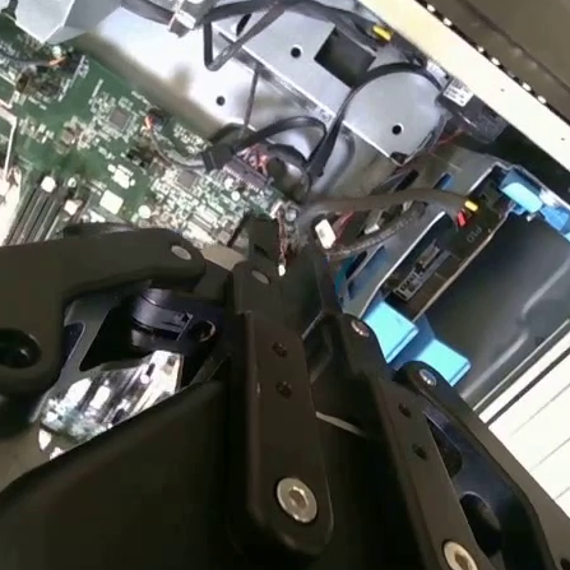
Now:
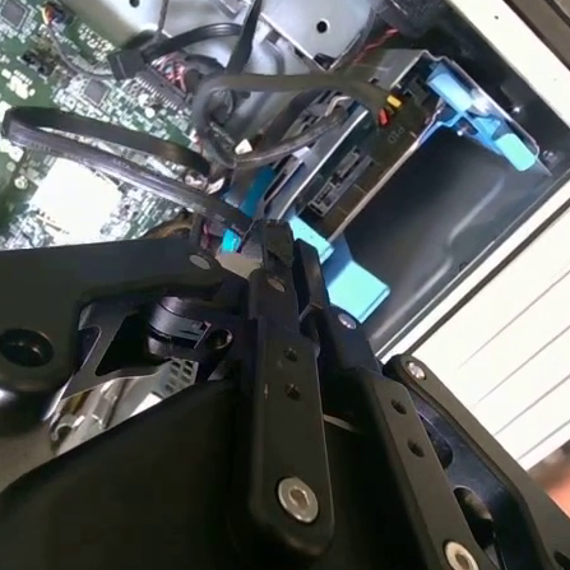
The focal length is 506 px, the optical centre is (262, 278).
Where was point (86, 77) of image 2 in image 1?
[179, 167]
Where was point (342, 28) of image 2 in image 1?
[415, 130]
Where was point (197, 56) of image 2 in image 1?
[276, 145]
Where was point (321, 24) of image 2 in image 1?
[396, 128]
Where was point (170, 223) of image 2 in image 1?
hidden
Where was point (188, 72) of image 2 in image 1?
[270, 160]
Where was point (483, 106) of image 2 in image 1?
[552, 203]
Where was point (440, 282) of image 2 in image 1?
[518, 355]
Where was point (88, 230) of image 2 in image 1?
hidden
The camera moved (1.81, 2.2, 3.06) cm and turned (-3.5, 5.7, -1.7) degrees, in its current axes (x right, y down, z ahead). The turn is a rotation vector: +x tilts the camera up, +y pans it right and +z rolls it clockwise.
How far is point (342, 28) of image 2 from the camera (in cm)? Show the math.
Same point in image 1: (415, 130)
Lens distortion: small
Corrected for the turn = (415, 130) rotated by (3.5, -5.7, 1.7) degrees = (369, 104)
Disparity in y = 104 - 28 = 76 px
Pixels from centre = 104 - 278 = -174 px
Depth = (focal length · move down - pixels from centre · move ahead) / disparity = (506 · 2.2 - (-174) · 3.06) / 76 = (1113.2 - (-532.44)) / 76 = 1645.64 / 76 = 21.7 cm
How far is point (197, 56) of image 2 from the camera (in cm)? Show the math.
Same point in image 1: (276, 145)
Lens distortion: small
Corrected for the turn = (276, 145) rotated by (3.5, -5.7, 1.7) degrees = (230, 111)
Disparity in y = 111 - 56 = 55 px
Pixels from centre = 111 - 278 = -167 px
Depth = (focal length · move down - pixels from centre · move ahead) / disparity = (506 · 2.2 - (-167) · 3.06) / 55 = (1113.2 - (-511.02)) / 55 = 1624.22 / 55 = 29.5 cm
